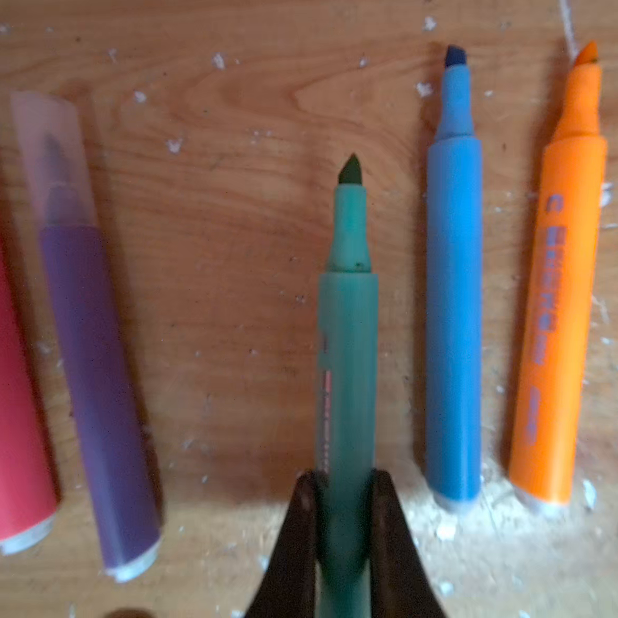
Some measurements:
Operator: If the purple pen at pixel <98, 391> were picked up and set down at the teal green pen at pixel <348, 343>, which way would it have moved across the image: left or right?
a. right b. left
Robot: a
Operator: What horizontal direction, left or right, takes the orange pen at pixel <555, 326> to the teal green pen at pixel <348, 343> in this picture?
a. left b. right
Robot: a
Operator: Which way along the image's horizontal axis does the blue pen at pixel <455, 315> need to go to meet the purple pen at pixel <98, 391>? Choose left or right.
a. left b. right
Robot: a
